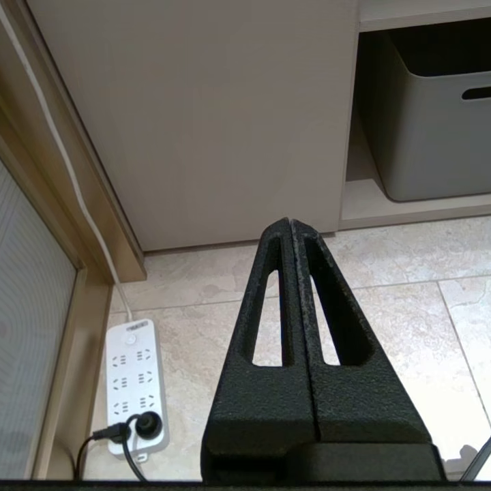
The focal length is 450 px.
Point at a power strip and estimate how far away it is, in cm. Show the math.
Pixel: (134, 377)
Opposite edges: (127, 323), (141, 462)
Size in the image = sqrt((141 - 127)**2 + (462 - 323)**2) = 140 px
True size ~ 24.2 cm
Distance = focal length * true size / size in the image = 450 * 24.2 / 140 = 77.8 cm
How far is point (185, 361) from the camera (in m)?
0.809
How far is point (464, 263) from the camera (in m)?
0.881
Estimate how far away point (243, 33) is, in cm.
58.2
